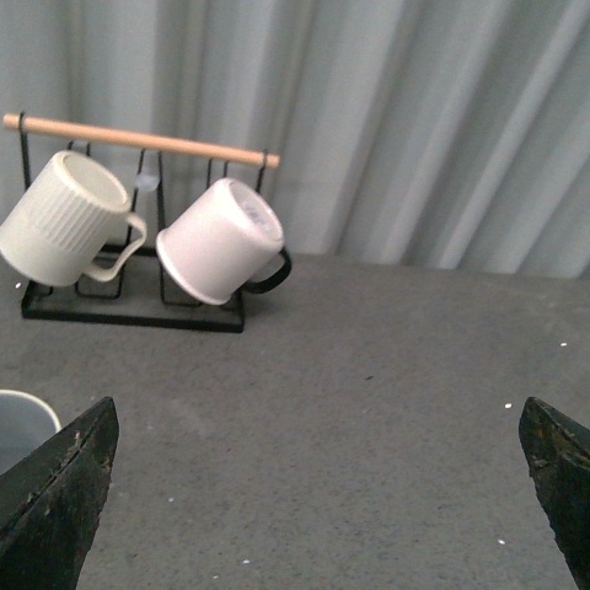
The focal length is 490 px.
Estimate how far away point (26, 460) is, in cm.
7.7
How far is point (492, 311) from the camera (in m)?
0.69
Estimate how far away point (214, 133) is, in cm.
60.0
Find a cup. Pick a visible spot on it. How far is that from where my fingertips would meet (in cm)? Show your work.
Where the fingertips would meet: at (308, 410), depth ≈ 10.0 cm
Cup: at (74, 205), depth ≈ 39.9 cm
Forward = object depth − fingertip depth = 39.9 − 10.0 = 29.9 cm
Right of the fingertips ≈ -16.8 cm
Down from the fingertips ≈ -10.0 cm
Straight-line distance = √(forward² + right² + down²) = √(29.9² + (-16.8)² + (-10.0)²) = 35.7 cm
